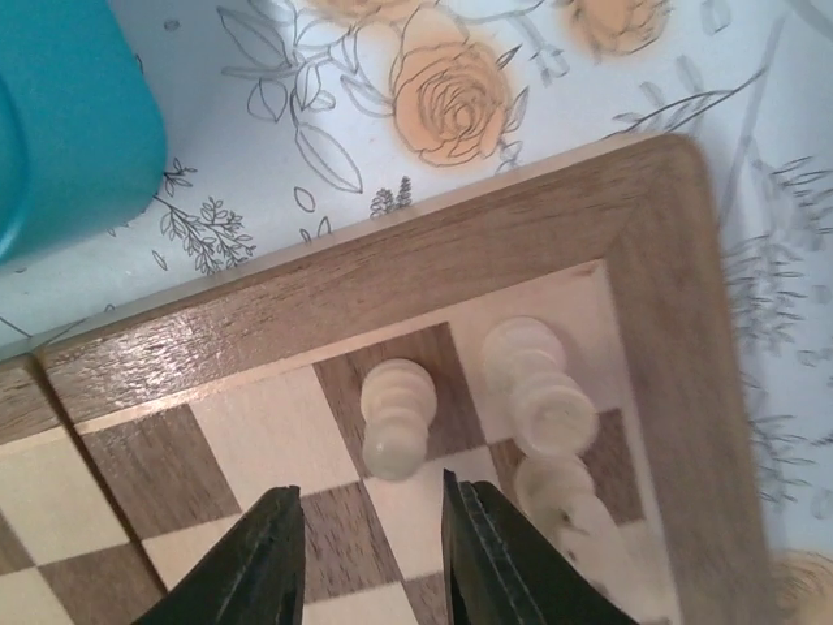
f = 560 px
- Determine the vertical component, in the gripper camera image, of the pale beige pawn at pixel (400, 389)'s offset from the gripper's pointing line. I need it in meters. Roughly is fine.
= 0.01 up
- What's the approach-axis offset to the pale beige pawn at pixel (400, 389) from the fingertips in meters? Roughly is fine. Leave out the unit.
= 0.02
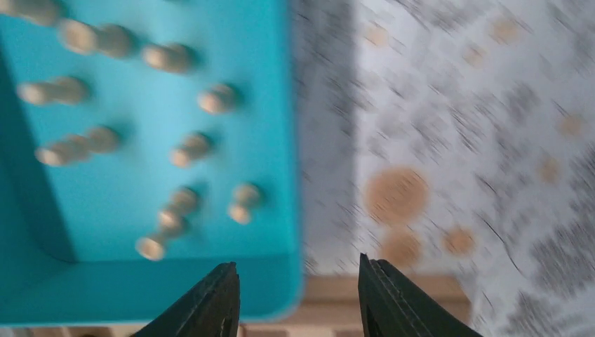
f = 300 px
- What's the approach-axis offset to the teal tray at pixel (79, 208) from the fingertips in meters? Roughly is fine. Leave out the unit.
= 0.09
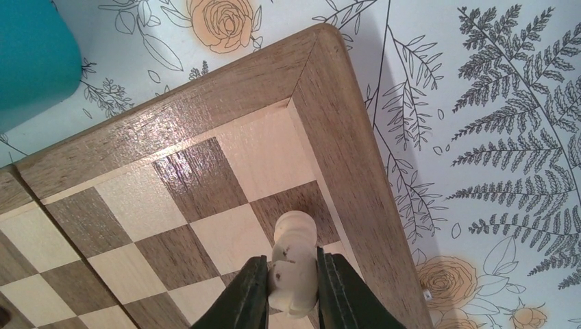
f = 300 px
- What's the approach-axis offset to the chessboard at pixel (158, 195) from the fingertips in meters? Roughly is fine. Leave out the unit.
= 0.03
